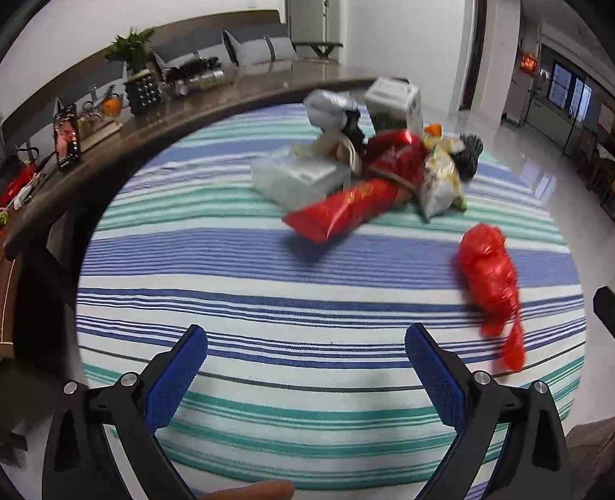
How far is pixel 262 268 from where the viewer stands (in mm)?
213

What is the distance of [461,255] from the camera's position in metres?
0.192

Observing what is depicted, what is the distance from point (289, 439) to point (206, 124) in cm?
55.4

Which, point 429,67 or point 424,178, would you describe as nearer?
point 424,178

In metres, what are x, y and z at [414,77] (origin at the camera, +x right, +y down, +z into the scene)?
(1.109, -1.821, 1.909)

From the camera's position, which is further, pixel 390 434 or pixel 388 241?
pixel 388 241

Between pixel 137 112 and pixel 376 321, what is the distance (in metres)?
0.797

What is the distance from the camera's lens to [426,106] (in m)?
2.035

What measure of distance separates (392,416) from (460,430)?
10.1 cm

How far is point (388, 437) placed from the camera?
12.2 centimetres

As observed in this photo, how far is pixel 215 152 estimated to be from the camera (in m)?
0.367

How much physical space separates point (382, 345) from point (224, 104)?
588 millimetres

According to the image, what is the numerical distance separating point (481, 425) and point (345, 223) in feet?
0.585

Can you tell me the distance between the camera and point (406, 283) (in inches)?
7.91

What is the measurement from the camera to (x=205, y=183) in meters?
0.305

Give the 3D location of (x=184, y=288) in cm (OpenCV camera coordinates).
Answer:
(-11.0, 3.4, 19.7)

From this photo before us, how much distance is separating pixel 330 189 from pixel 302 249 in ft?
0.220

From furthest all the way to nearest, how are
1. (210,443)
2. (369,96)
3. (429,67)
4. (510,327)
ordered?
(429,67) → (369,96) → (510,327) → (210,443)

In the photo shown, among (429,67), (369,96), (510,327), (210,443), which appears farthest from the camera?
(429,67)

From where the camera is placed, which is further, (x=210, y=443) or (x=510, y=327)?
(x=510, y=327)

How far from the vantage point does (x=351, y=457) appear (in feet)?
0.378

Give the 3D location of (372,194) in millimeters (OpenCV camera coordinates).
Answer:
(60, -52, 219)

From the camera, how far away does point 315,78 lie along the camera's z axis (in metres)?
0.668
